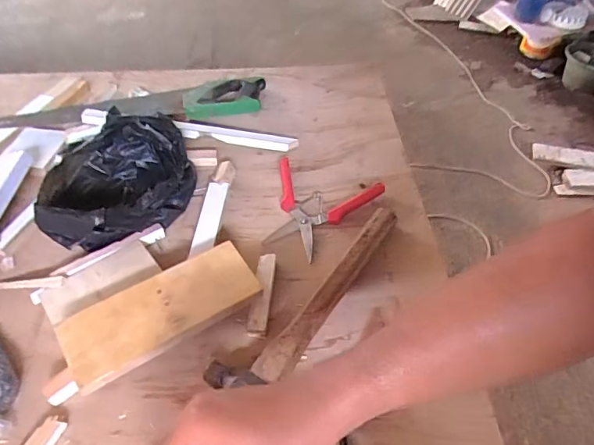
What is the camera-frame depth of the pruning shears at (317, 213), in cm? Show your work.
Edges: (279, 162), (385, 191)
Real span parallel to the image plane ≈ 14.9 cm
Span in the image = sqrt((385 - 279)^2 + (191 - 162)^2) = 110 px
Focal length ≈ 460 px
Distance from the camera = focal length * real span / span in the image = 460 * 14.9 / 110 = 62.3 cm
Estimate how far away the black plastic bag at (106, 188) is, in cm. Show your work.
Edges: (42, 181), (197, 181)
Real span parallel to the image plane ≈ 20.4 cm
Span in the image = 197 - 42 = 155 px
Distance from the camera = focal length * real span / span in the image = 460 * 20.4 / 155 = 60.5 cm
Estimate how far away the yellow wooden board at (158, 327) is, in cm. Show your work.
Edges: (67, 367), (248, 265)
Real span parallel to the image plane ≈ 22.4 cm
Span in the image = sqrt((248 - 67)^2 + (367 - 265)^2) = 208 px
Distance from the camera = focal length * real span / span in the image = 460 * 22.4 / 208 = 49.5 cm
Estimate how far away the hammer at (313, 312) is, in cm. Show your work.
Edges: (209, 386), (395, 216)
Real span parallel to the image plane ≈ 29.0 cm
Span in the image = sqrt((395 - 209)^2 + (386 - 216)^2) = 252 px
Distance from the camera = focal length * real span / span in the image = 460 * 29.0 / 252 = 52.9 cm
